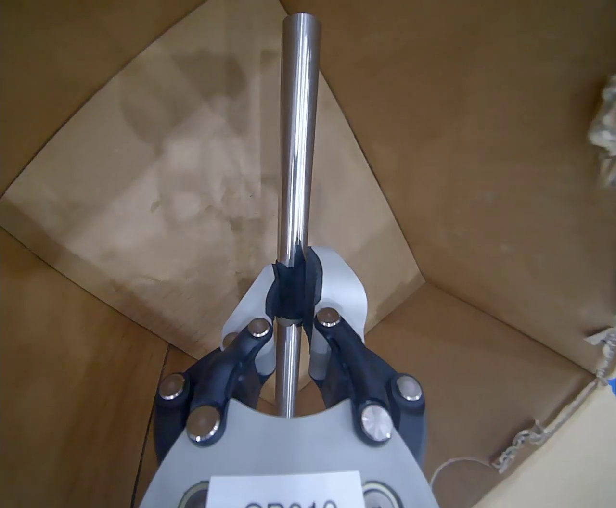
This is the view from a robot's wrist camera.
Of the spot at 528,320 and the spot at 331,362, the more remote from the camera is the spot at 528,320.
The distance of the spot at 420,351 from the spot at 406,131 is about 18.6 cm.
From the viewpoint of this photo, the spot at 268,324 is 8.4 cm away.
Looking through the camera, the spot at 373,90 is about 12.5 cm away.
